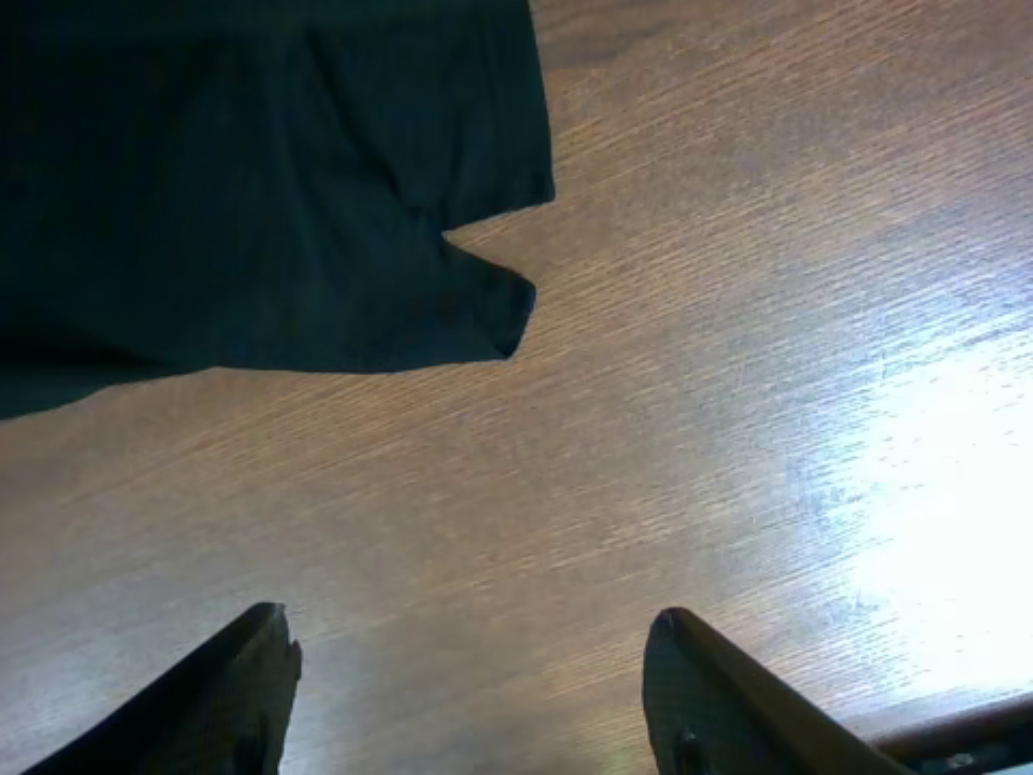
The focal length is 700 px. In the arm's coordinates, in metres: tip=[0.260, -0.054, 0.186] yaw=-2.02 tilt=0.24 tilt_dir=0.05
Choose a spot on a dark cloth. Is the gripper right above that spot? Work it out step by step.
Dark cloth: pixel (132, 192)
Where the gripper would land: (527, 367)
Gap right in the image ≈ -0.163 m
Gap up in the image ≈ 0.070 m
Image right, in the arm's axes = (cos(yaw), sin(yaw)) = (cos(-2.02), sin(-2.02)) = (-0.434, -0.901)
Image up, in the arm's axes = (-sin(yaw), cos(yaw)) = (0.901, -0.434)
Move = gap right × image right + gap up × image up = -0.163 × (-0.434, -0.901) + 0.070 × (0.901, -0.434) = (0.134, 0.116) m
New position = tip + move = (0.260, -0.054) + (0.134, 0.116) = (0.394, 0.062) m
Distance to move = √(0.134² + 0.116²) = 0.177 m
Lined up (within 0.02 m)? 0.177 ≥ 0.02, so no
